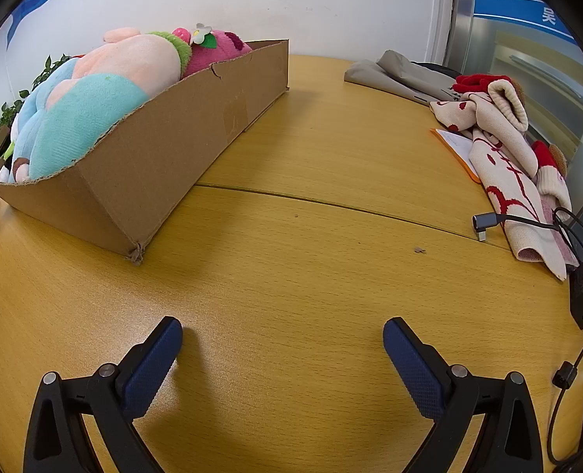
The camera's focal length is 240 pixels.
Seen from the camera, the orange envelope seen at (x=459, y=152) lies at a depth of 22.7 cm.
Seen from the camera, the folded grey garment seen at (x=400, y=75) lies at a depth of 36.1 cm.
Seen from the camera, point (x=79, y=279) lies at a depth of 11.6 cm.
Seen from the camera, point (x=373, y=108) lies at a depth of 29.6 cm.
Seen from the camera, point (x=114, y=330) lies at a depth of 9.9 cm.
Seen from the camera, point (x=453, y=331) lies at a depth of 10.4 cm.
